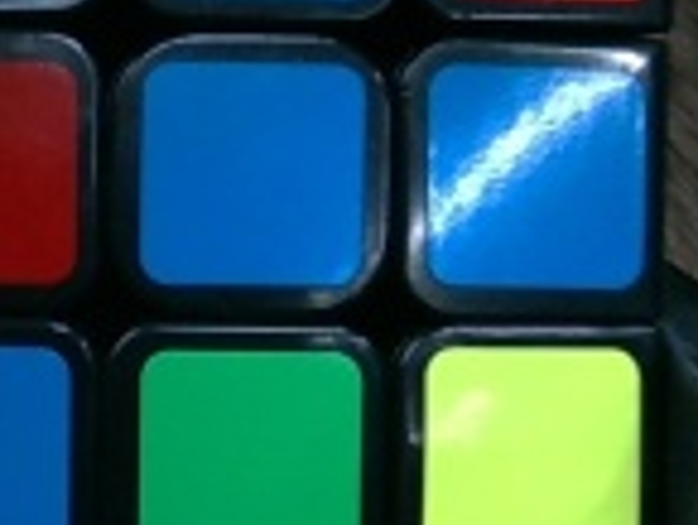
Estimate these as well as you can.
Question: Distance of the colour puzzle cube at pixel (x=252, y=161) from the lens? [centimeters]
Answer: Roughly 7.8 cm.

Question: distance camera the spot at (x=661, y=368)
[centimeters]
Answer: Roughly 8.5 cm.

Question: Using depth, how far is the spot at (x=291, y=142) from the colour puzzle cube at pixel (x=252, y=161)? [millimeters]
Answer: Roughly 3 mm.

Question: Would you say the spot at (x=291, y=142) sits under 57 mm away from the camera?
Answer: No.

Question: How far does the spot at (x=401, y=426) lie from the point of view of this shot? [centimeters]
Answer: Roughly 8.0 cm.

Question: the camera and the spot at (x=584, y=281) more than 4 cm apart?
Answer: Yes.

